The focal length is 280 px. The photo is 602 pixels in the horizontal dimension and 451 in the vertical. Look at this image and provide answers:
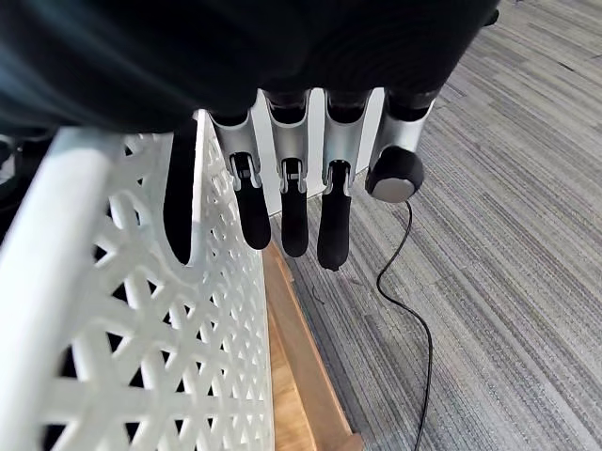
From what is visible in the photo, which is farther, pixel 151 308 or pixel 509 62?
pixel 509 62

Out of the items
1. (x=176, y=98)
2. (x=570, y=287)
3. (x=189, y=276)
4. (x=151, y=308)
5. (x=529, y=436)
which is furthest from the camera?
(x=570, y=287)

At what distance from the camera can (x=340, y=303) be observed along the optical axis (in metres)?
0.634

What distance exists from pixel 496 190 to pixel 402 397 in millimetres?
550

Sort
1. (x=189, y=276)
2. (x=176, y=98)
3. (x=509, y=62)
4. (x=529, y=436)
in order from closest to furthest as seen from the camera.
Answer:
(x=176, y=98) → (x=189, y=276) → (x=529, y=436) → (x=509, y=62)

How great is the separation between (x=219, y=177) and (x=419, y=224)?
0.625 m

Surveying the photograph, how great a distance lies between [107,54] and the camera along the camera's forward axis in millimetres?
42

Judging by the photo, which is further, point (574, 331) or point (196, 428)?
point (574, 331)

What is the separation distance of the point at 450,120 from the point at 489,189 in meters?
0.286

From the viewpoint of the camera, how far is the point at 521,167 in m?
0.728

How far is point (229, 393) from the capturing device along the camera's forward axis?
0.391 ft

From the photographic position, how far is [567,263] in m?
0.566

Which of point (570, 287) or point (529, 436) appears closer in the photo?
point (529, 436)

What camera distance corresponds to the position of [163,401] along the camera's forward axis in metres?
0.072

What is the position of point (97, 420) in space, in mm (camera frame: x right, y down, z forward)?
(-36, 34, 51)

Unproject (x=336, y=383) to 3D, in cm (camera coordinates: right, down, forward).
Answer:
(8.4, 28.6, 54.4)

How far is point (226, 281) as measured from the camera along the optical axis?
154 millimetres

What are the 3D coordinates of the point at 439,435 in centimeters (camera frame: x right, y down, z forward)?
(24.5, 33.4, 46.6)

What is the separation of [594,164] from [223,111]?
1001mm

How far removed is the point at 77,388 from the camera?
50 millimetres

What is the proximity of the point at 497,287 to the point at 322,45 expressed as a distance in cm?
67.8

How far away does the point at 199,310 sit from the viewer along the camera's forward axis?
0.349 feet
